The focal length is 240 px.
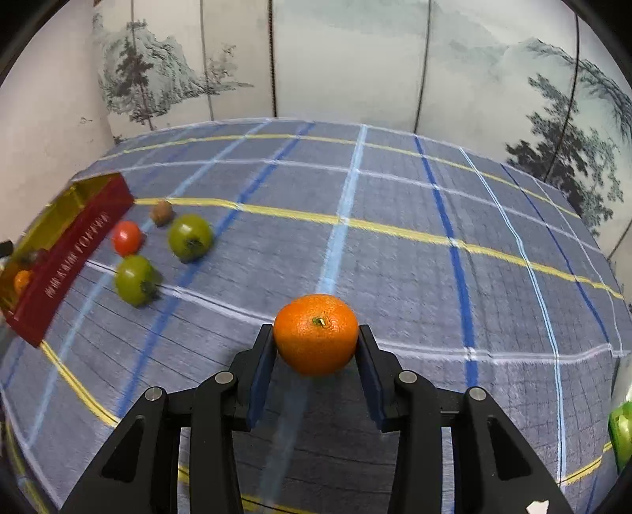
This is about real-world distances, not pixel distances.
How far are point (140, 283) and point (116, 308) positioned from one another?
0.048 m

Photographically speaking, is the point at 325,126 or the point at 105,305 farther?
the point at 325,126

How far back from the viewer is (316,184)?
0.844 ft

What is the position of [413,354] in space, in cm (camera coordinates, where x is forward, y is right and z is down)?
(13.3, 6.1, 5.2)

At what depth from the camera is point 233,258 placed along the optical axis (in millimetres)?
184

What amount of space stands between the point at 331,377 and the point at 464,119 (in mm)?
820

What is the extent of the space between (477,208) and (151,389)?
1.088 ft

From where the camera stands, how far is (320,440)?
102 millimetres

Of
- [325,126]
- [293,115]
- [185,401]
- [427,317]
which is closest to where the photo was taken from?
[185,401]

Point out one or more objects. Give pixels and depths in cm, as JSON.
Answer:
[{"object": "red tomato", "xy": [126, 237], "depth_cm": 17.5}, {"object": "orange", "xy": [316, 334], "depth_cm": 10.0}, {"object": "small brown fruit", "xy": [161, 212], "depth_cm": 20.5}]

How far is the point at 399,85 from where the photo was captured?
0.565 m

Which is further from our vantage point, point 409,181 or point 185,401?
point 409,181

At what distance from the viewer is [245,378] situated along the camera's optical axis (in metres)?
0.076

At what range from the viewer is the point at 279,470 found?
0.297 feet

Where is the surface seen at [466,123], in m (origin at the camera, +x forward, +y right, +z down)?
(0.551, 0.483, -0.458)

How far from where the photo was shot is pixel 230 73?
0.728 m

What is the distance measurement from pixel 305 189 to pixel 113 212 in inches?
9.44

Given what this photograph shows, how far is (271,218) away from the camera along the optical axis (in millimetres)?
217
